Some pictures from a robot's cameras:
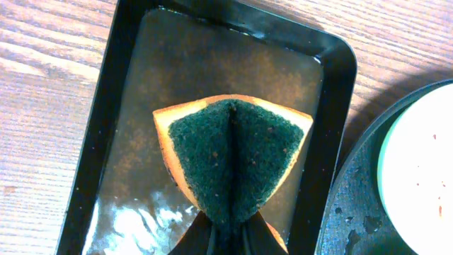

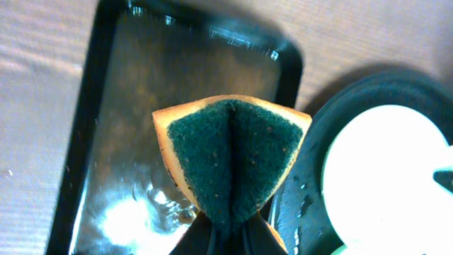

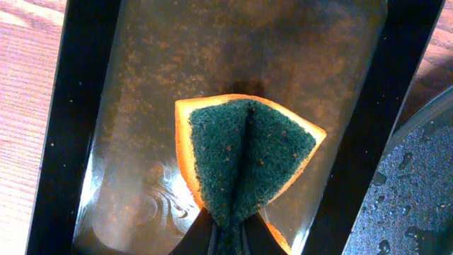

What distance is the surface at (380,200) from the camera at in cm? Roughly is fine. 16cm.
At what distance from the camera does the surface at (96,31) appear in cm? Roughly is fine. 14cm.
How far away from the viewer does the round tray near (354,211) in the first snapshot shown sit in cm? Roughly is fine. 23cm.
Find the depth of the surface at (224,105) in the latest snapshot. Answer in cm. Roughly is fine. 8cm.
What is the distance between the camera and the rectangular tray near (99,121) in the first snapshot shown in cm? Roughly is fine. 16cm.
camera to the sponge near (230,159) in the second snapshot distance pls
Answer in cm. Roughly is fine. 7cm.
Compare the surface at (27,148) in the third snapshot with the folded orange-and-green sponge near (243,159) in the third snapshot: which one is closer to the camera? The folded orange-and-green sponge near (243,159) in the third snapshot.
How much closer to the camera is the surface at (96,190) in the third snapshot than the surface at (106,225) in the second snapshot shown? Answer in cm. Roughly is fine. 5cm.
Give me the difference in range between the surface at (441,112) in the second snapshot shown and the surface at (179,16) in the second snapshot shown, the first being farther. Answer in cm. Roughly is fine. 11cm.
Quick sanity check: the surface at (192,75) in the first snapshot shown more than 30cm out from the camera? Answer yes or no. No.
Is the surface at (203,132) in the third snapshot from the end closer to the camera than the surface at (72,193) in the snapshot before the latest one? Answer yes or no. Yes.
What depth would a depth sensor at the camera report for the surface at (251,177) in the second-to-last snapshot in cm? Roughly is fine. 7cm.
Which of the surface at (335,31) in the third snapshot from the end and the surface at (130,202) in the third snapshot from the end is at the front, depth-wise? The surface at (130,202) in the third snapshot from the end.
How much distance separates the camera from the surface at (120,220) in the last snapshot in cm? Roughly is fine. 18cm.
